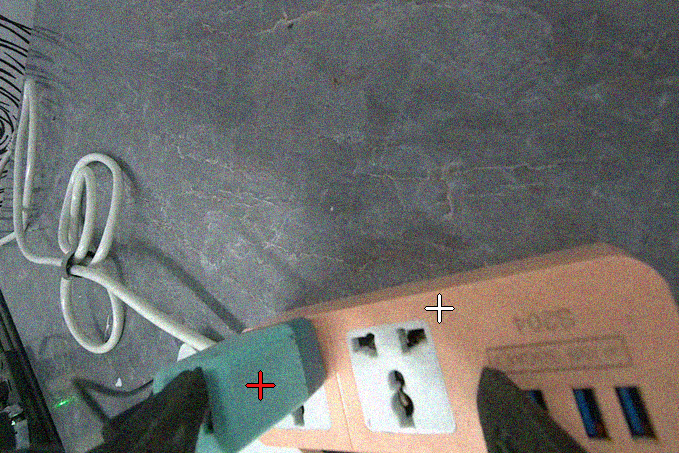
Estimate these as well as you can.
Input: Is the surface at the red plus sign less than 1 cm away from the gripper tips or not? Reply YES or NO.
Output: NO
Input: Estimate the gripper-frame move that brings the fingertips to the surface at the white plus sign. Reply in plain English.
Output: Expressed in the hand's own frame, the displacement to the surface at the white plus sign is 3.1 cm to the right, 1.1 cm up and 1.8 cm forward.
